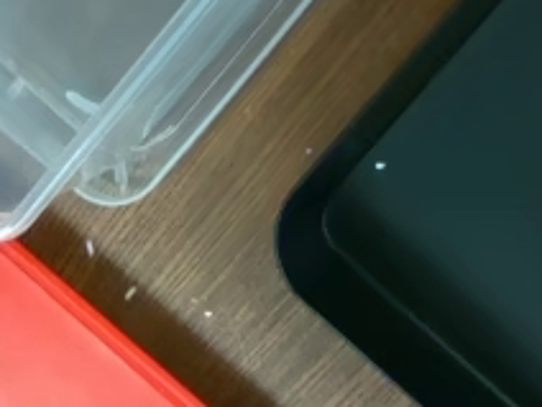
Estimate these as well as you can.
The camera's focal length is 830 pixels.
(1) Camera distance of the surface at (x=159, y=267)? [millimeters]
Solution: 320 mm
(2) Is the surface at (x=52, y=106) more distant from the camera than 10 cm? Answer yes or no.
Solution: Yes
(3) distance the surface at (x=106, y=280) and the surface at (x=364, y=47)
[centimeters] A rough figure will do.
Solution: 13 cm
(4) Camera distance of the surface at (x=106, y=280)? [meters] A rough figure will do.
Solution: 0.33 m
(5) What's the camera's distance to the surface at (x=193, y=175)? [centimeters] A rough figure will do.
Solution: 31 cm
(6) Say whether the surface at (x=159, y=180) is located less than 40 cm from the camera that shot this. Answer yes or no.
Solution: Yes
